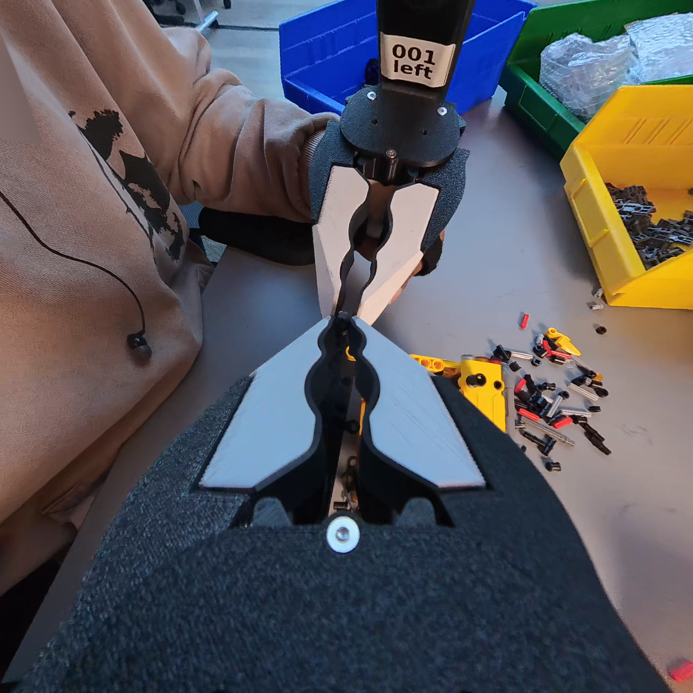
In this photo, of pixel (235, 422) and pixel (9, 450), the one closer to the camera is pixel (235, 422).
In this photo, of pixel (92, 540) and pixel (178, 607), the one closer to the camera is pixel (178, 607).
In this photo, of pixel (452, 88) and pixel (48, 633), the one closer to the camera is pixel (48, 633).
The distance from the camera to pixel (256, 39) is 226.9 cm.
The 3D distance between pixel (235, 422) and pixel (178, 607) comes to 4.0 cm.
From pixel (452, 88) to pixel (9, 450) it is 57.9 cm.
